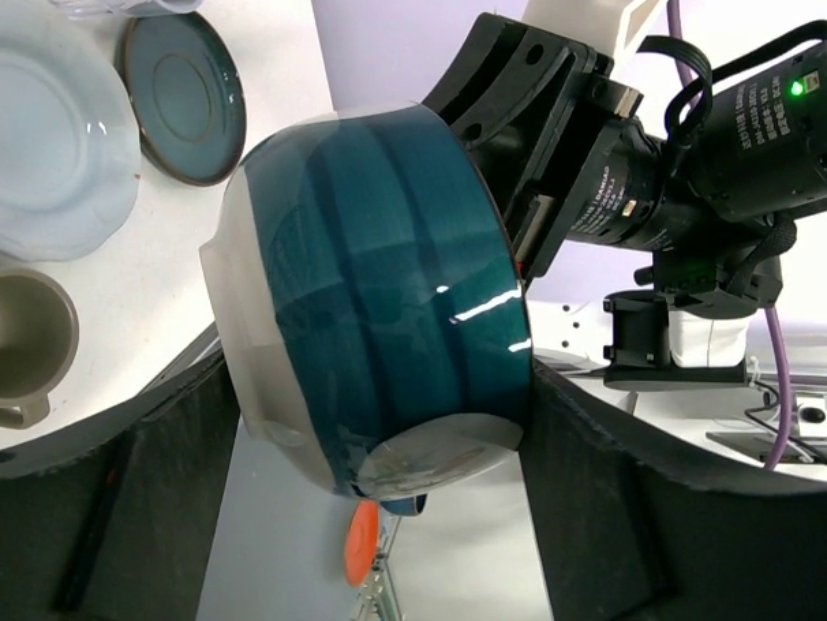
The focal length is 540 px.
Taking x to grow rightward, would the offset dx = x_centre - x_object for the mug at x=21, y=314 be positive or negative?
positive
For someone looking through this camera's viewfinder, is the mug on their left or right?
left
